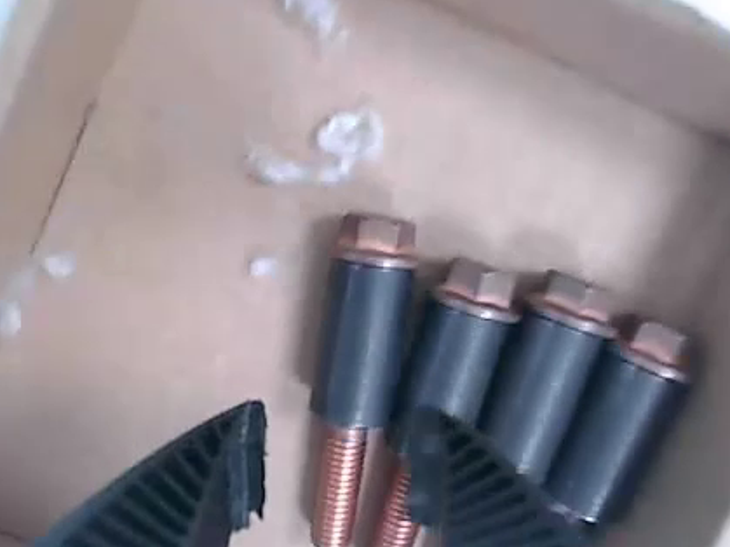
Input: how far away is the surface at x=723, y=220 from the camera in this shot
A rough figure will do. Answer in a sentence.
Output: Measured from the camera, the surface at x=723, y=220 is 18 centimeters away.
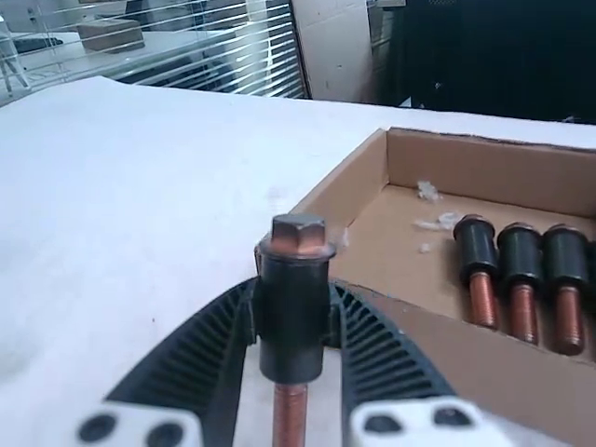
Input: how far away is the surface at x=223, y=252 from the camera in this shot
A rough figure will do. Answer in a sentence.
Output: Measured from the camera, the surface at x=223, y=252 is 29 centimeters away.
